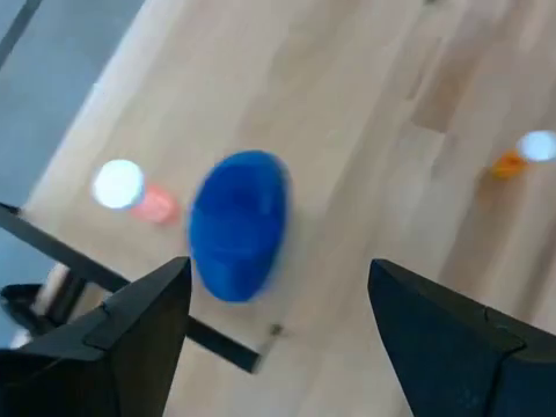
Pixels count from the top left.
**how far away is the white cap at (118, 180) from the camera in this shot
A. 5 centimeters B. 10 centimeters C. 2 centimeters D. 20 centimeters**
D

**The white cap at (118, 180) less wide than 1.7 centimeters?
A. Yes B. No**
B

